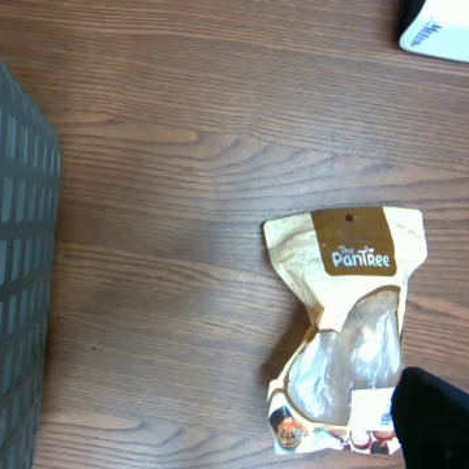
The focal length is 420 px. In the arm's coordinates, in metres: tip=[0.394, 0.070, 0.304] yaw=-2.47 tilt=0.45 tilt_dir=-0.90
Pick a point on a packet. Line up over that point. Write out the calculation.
Packet: pixel (347, 252)
Going straight down, the gripper lands at: (189, 268)
Offset right in the image ≈ 0.140 m
Offset up in the image ≈ 0.018 m
Image right, in the arm's axes = (cos(yaw), sin(yaw)) = (cos(-2.47), sin(-2.47)) = (-0.783, -0.622)
Image up, in the arm's axes = (-sin(yaw), cos(yaw)) = (0.622, -0.783)
Move = offset right · image right + offset up · image up = 0.140 · (-0.783, -0.622) + 0.018 · (0.622, -0.783) = (-0.098, -0.101) m
Target = tip + move = (0.394, 0.070) + (-0.098, -0.101) = (0.296, -0.031) m
Length of the move = √((-0.098)² + (-0.101)²) = 0.141 m
Lined up before moving (within 0.02 m)? 0.141 ≥ 0.02, so no
